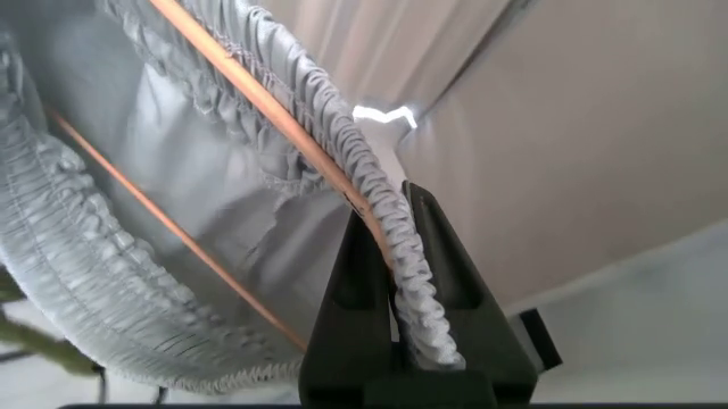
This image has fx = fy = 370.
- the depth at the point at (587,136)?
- About 1046 millimeters.
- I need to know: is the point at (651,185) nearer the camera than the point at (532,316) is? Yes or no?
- Yes.
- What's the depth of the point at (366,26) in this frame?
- About 1205 millimeters.
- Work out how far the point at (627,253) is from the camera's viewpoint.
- About 978 millimeters.
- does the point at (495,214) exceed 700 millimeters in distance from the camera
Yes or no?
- Yes.
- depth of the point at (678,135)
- About 865 millimeters.
